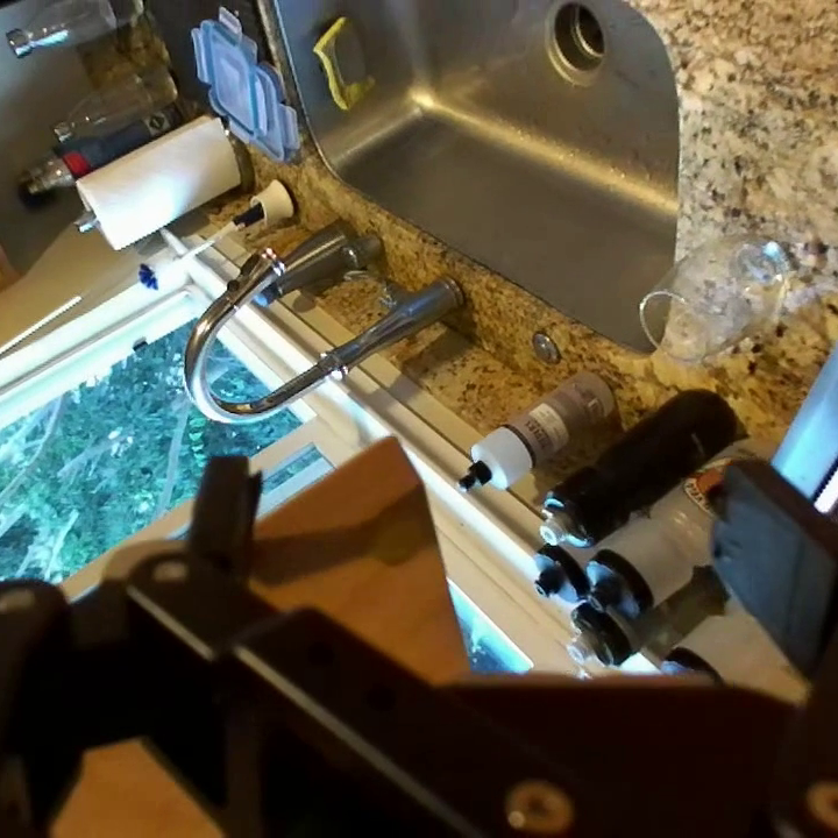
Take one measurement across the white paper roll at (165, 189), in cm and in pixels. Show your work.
True span ≈ 13.7 cm
Edges: (144, 147), (179, 216)
Apparent span = √((179 − 144)² + (216 − 147)²) = 77 px
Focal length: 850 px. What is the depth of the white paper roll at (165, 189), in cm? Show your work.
Depth = focal length × true span ÷ apparent span = 850 × 13.7 ÷ 77 = 151.2 cm
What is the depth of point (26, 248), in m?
1.747
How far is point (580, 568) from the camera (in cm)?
82.3
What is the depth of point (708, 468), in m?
0.825
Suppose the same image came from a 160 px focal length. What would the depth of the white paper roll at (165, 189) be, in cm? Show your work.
Depth = focal length × true span ÷ apparent span = 160 × 13.7 ÷ 77 = 28.5 cm
